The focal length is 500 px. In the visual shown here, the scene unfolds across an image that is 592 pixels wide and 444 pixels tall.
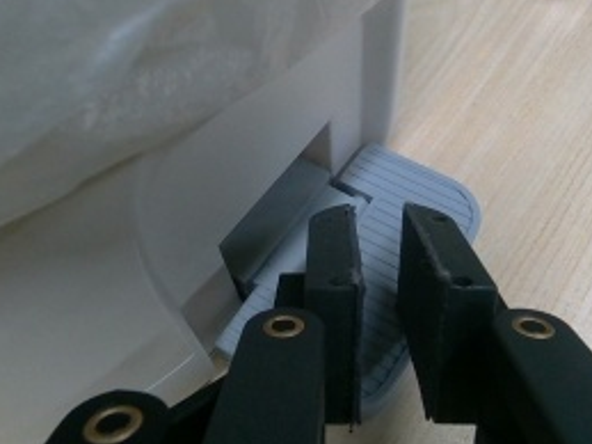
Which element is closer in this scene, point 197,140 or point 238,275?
point 197,140

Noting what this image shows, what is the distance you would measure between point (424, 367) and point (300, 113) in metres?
0.05

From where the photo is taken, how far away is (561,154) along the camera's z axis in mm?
143

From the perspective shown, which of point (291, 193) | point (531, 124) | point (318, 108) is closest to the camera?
point (318, 108)

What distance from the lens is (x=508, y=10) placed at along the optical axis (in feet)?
0.62

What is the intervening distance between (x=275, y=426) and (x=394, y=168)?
94mm

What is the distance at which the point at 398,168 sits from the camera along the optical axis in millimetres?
132

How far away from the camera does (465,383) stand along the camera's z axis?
2.83 inches

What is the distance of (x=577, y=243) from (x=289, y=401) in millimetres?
104

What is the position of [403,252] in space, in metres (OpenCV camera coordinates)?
(0.021, 0.006, 0.096)

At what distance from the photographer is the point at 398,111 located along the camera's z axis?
0.534 ft

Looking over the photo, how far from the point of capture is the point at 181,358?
0.10m

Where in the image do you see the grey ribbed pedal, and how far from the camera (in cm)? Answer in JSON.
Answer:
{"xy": [421, 186], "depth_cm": 12.9}

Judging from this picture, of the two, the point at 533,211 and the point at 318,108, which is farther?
the point at 533,211

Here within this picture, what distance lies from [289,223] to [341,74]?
0.127ft

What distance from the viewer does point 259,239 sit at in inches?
4.64

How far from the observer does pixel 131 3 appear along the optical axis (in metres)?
0.03

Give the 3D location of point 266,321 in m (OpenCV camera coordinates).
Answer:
(-0.004, 0.014, 0.069)
